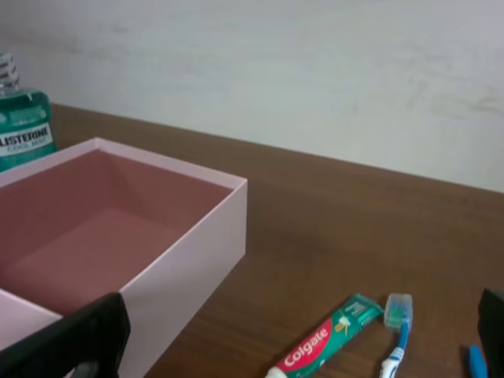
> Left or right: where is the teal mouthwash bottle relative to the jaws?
It's left for the teal mouthwash bottle.
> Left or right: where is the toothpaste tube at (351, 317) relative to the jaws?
It's right for the toothpaste tube.
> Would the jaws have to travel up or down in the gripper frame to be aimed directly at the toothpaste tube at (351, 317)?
Move the gripper down.
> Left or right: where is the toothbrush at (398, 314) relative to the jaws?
It's right for the toothbrush at (398, 314).
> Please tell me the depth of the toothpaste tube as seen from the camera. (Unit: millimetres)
Depth: 299 millimetres.
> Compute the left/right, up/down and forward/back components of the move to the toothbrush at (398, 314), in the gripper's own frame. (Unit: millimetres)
It's 92 millimetres to the right, 163 millimetres down and 161 millimetres forward.
